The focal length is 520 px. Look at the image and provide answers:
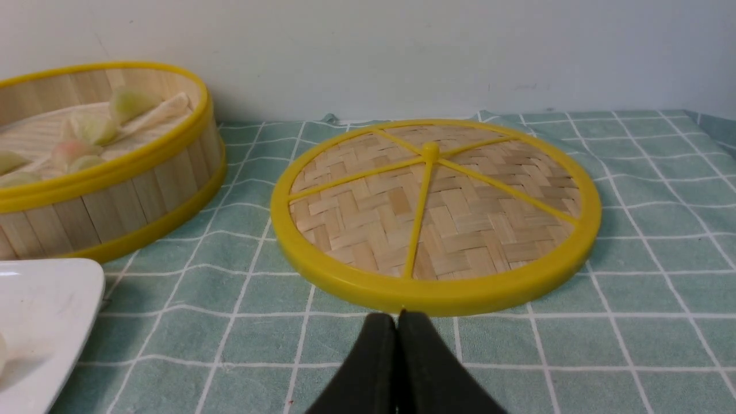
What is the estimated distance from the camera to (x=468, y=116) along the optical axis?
0.570 meters

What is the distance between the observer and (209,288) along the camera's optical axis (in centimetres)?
35.9

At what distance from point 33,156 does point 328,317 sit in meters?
0.331

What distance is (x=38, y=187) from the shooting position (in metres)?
0.347

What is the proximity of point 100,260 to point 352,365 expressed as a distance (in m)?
0.359

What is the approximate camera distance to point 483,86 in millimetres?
551

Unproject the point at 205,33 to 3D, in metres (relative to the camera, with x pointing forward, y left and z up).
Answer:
(0.529, 0.175, 0.185)

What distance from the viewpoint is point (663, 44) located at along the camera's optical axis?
1.705ft

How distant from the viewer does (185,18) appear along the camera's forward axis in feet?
1.707

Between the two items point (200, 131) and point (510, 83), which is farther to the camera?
point (510, 83)

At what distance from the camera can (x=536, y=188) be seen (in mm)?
398

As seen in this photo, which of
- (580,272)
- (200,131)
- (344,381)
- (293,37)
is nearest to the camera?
(344,381)

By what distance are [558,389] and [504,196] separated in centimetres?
15.0

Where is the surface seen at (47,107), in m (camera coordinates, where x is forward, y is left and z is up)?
(0.541, 0.343, 0.112)

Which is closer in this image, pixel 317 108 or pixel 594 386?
pixel 594 386

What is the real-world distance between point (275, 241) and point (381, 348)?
0.313 m

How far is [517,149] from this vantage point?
1.473 ft

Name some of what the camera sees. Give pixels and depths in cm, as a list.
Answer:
- basket (115,195): 37.2 cm
- plate (46,311): 34.0 cm
